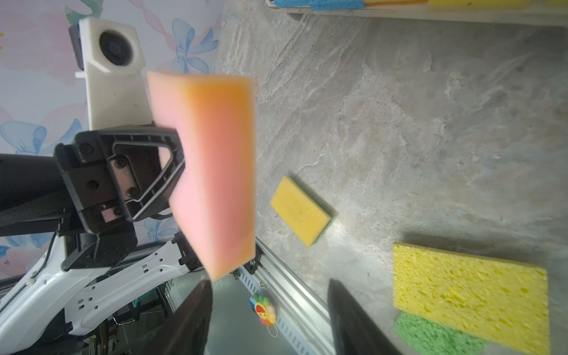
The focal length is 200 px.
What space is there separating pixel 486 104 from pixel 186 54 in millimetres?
639

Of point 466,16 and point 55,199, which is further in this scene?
point 466,16

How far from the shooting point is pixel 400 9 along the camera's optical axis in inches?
8.91

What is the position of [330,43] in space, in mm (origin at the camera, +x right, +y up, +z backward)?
(76, 213, -346)

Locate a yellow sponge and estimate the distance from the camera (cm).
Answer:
(468, 295), 22.8 cm

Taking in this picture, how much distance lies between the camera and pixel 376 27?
302 millimetres

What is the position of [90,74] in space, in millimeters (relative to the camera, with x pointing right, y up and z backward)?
(-143, 71, -138)

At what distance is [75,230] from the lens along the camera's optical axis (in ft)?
0.632

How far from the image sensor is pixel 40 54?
1.150ft

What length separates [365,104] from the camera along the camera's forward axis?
12.42 inches

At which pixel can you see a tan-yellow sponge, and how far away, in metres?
(300, 210), 0.373 metres

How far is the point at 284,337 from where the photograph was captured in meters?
0.431

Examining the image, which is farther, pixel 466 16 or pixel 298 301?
pixel 298 301

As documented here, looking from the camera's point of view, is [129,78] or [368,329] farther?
[129,78]

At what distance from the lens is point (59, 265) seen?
22.3 centimetres

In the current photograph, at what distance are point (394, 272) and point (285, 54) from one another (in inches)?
15.66

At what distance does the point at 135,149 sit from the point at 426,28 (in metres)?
0.352

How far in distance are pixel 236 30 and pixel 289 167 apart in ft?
1.191

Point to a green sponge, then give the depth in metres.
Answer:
(432, 337), 0.263 metres

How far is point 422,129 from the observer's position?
0.900 ft
